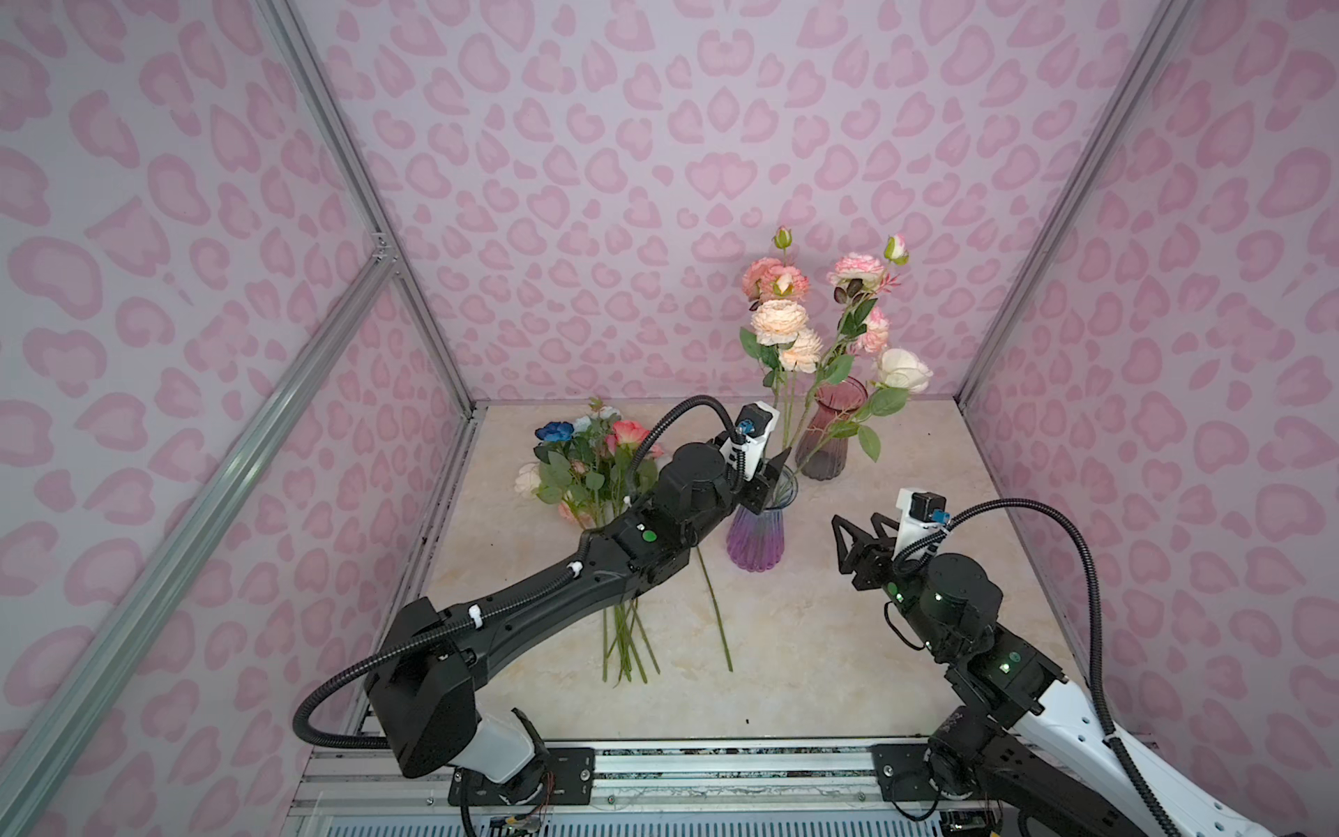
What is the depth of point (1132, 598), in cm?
82.2
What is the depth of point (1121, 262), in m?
0.827
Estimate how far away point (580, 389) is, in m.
1.249
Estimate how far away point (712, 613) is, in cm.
90.6
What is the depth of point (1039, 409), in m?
1.025
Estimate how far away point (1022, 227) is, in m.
0.949
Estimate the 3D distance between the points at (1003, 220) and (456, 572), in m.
1.183
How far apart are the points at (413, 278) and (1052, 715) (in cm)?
116.5
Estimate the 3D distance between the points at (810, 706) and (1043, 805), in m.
0.315
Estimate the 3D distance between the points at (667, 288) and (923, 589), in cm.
73.4
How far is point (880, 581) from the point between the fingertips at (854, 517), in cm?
10.7
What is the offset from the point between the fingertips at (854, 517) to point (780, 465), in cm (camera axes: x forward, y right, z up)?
-8.9, -12.1, 7.6
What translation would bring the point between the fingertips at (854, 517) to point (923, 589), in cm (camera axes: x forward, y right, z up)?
-16.8, 2.1, -5.6
